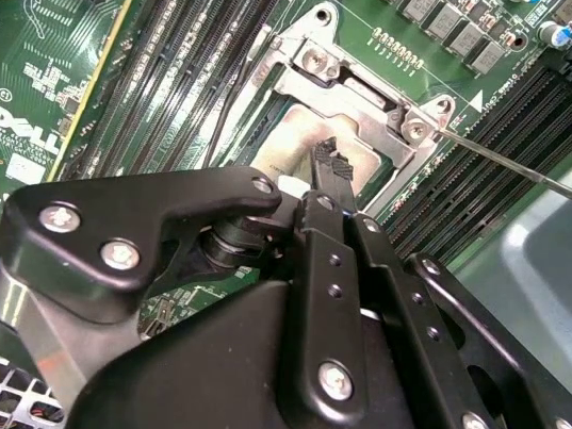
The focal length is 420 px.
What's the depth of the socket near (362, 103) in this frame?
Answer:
approximately 14.8 cm
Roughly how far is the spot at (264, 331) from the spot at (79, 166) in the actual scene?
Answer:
approximately 12.2 cm
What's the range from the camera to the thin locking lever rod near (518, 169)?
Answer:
approximately 11.8 cm
